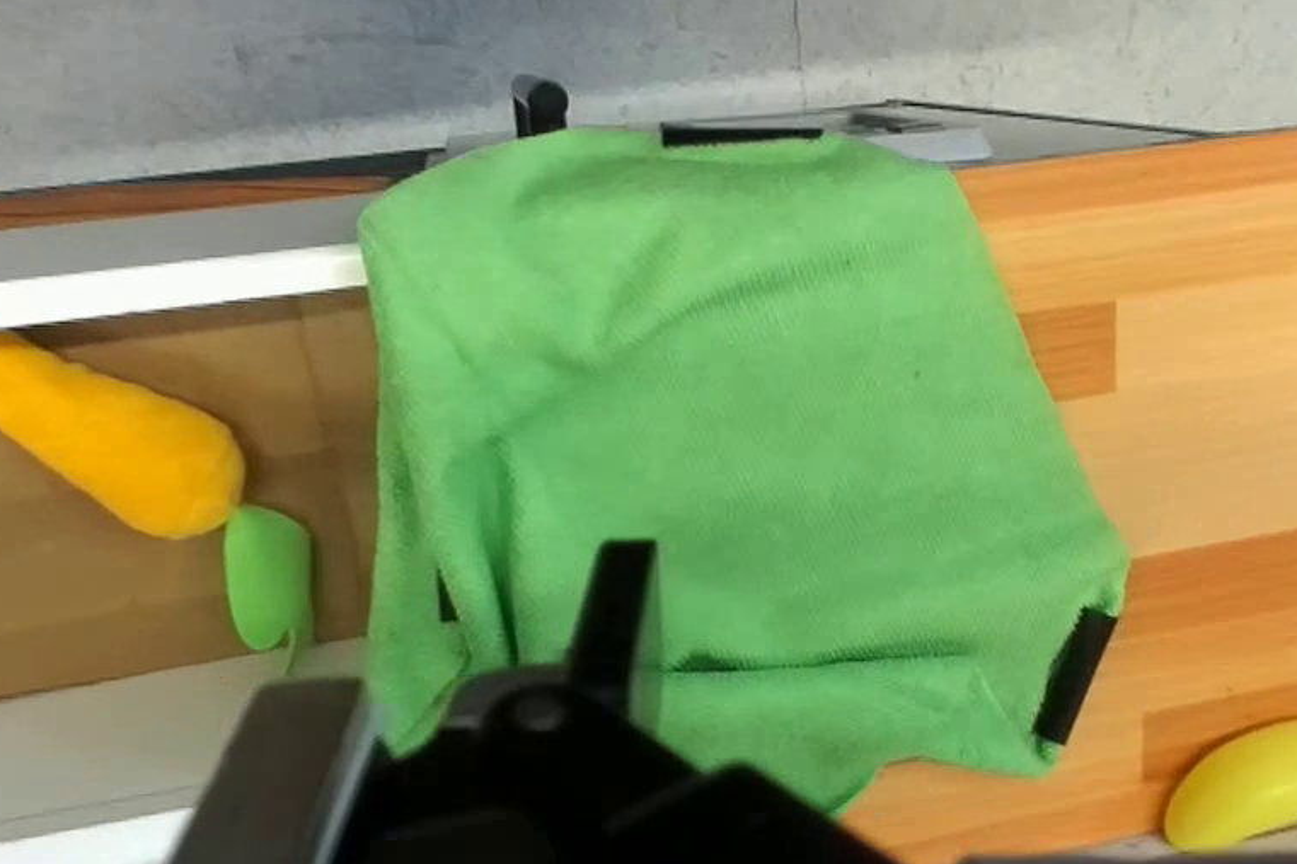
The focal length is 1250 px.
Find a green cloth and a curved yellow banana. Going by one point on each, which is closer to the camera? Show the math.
Green cloth: at (759, 411), depth ≈ 37.9 cm
Curved yellow banana: at (1279, 788), depth ≈ 46.4 cm
Compare the depths: 37.9 < 46.4
Closer to the camera: green cloth
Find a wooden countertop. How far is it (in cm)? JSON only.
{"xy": [1287, 394], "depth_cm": 42.7}
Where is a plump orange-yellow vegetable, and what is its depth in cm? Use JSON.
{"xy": [103, 437], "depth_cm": 40.1}
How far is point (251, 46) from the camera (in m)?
0.86
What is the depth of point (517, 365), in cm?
35.2
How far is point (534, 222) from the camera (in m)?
0.35
